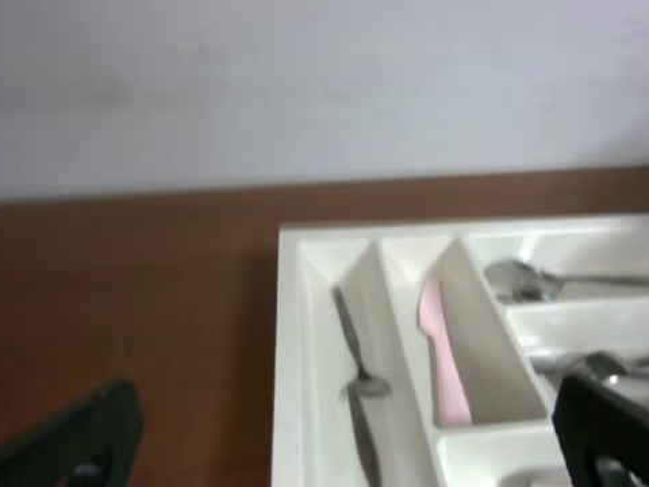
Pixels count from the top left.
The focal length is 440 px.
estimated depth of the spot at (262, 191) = 590 millimeters
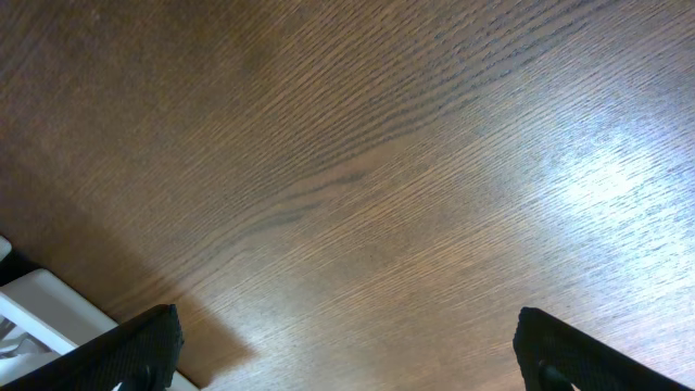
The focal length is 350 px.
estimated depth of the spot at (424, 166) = 211 millimeters
